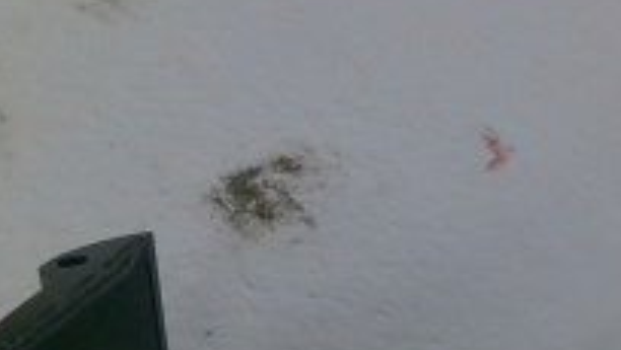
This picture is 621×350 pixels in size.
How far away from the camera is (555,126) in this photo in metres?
0.163

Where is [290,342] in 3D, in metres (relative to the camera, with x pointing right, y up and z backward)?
(-0.004, -0.033, -0.131)

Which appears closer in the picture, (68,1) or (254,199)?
(254,199)

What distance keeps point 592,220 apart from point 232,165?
3.31 inches

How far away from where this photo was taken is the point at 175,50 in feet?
0.582

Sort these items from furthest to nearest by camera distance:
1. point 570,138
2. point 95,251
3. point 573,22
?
point 573,22
point 570,138
point 95,251

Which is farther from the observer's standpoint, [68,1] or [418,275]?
[68,1]

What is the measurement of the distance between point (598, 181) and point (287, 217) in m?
0.075

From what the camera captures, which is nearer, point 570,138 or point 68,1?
point 570,138

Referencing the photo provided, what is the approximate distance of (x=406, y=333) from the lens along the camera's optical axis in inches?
5.17

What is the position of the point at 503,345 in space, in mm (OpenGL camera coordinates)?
(40, -35, -129)

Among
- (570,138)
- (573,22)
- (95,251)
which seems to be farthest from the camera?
(573,22)

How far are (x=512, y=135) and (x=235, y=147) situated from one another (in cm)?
6.7

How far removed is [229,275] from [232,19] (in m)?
0.076

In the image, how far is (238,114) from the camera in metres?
0.165

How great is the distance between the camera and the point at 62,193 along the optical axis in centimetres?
15.2

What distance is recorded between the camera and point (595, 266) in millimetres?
139

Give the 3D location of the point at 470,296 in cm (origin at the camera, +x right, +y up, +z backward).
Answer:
(3.4, -2.6, -13.6)

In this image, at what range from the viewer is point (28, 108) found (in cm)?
16.6

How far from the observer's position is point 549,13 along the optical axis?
0.614 ft

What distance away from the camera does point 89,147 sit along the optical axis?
159mm

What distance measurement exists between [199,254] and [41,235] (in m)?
0.032

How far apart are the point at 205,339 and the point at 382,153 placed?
0.059 meters
